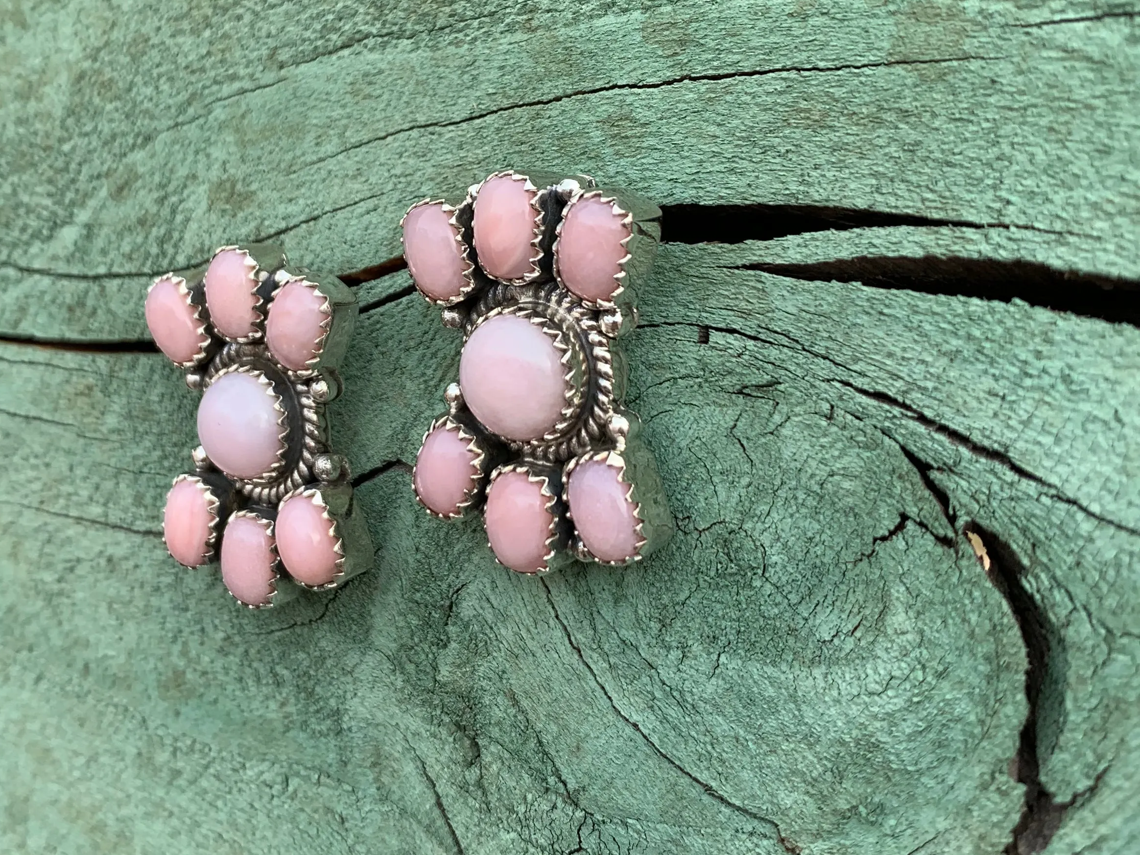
<question>Depth reading at the pink opal stone at (512, 377)?</question>
<answer>153 millimetres</answer>
<question>How much further away from here is pixel (221, 816) than pixel (1133, 759)?</question>
<answer>39 millimetres</answer>
<question>How much distance separates the camera from the pink opal earring at (538, 371)?</question>
<answer>153 millimetres</answer>
<question>For this image, determine the depth of pixel (900, 327).</question>
<answer>145 millimetres</answer>
<question>Looking at this photo, what's the depth of pixel (514, 389)?</question>
<answer>153 millimetres</answer>
